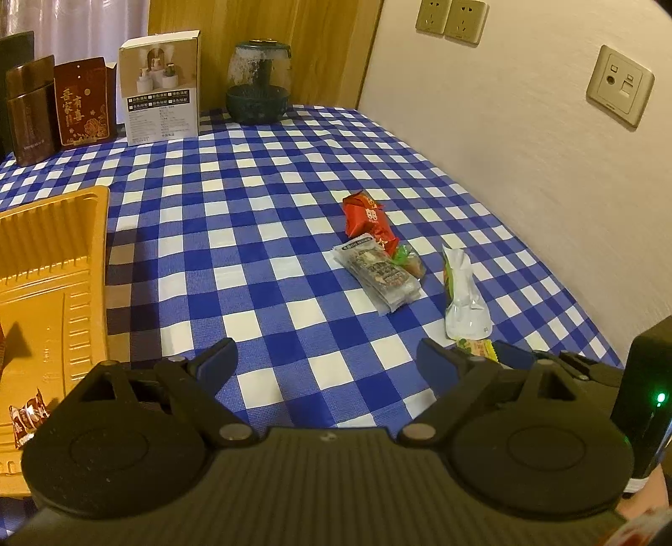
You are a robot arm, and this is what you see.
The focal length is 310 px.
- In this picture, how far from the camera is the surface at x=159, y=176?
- 37.9 centimeters
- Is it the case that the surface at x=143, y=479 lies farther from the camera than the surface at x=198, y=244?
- no
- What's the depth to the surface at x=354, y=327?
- 25.8 centimeters
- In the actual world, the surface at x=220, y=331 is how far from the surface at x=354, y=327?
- 10.9 centimeters
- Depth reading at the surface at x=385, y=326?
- 26.5 centimeters
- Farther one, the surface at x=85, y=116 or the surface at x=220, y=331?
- the surface at x=85, y=116
